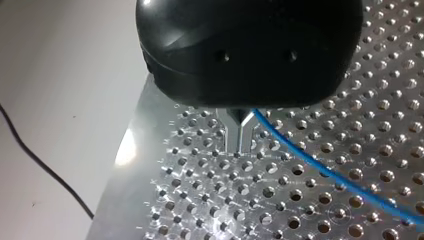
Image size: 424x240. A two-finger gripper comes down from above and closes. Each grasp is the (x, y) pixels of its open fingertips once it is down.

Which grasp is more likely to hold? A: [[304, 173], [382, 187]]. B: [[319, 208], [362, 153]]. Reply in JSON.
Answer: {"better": "B", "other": "slips"}

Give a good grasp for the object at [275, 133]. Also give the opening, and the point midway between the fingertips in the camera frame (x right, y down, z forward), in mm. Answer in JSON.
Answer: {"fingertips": [[304, 179], [329, 151]], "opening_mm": 30, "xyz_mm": [78, 29, 231]}

